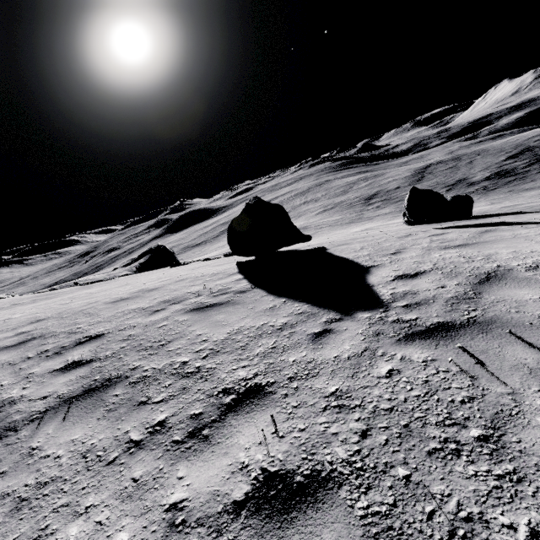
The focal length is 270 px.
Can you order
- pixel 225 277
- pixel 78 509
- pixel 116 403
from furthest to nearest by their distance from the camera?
pixel 225 277, pixel 116 403, pixel 78 509

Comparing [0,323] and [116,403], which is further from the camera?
[0,323]

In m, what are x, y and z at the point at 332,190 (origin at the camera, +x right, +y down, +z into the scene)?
(15.28, -19.38, 65.62)

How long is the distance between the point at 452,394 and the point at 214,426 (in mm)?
2091

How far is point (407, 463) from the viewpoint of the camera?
1.82m

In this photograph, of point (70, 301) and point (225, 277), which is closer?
point (225, 277)

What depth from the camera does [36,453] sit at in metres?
2.67

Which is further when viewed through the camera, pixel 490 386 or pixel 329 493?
pixel 490 386

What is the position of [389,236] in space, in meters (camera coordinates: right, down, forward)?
(4.30, -1.20, 9.72)

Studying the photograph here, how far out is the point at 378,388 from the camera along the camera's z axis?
8.14 feet

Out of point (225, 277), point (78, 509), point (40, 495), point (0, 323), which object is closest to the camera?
point (78, 509)

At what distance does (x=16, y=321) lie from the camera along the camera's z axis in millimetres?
8461

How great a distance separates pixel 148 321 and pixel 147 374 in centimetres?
217

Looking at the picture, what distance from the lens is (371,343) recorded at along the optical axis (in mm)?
3168

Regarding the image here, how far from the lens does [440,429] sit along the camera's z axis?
1987 millimetres

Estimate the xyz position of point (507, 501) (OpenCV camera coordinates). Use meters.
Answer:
(1.33, 1.30, 1.51)

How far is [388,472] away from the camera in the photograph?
1792 millimetres

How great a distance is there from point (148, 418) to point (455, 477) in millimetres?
2671

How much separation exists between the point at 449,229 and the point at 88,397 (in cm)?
1081

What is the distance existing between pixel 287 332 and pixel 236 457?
195 centimetres

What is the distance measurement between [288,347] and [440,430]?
1849mm

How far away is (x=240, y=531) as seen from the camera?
1659mm

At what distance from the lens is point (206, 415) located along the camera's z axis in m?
2.67
